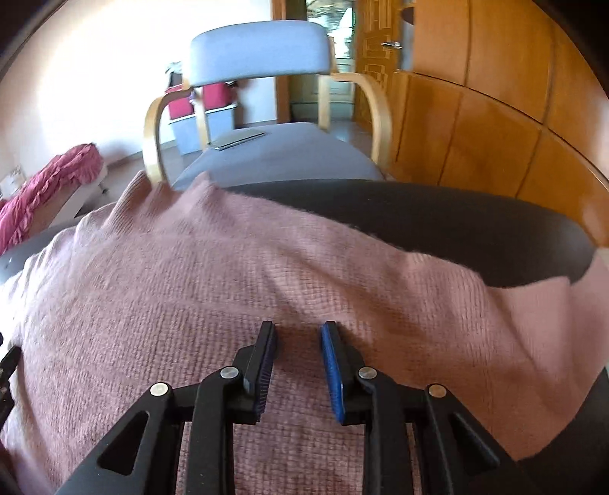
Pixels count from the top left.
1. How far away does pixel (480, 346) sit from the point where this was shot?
About 11.3 cm.
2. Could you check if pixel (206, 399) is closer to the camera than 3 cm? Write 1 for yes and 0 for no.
0
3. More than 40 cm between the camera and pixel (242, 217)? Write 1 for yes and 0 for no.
0
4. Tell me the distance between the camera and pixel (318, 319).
About 12.9 cm.
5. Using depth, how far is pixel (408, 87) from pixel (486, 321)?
About 125.9 cm.
